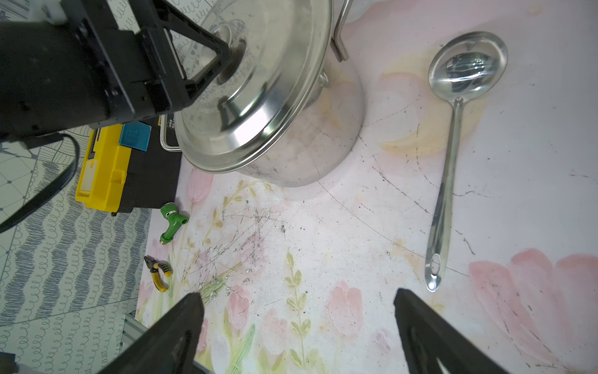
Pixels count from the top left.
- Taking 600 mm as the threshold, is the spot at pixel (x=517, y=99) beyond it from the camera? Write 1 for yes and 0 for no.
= 0
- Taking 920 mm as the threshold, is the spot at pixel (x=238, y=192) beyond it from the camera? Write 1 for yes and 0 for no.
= 0
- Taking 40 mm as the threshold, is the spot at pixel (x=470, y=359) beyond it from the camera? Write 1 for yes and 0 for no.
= 1
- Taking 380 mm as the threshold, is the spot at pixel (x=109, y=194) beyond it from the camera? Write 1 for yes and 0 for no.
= 1
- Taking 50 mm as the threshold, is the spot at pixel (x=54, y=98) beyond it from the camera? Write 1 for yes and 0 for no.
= 1
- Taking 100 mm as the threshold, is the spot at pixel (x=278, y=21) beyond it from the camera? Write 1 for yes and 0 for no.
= 1
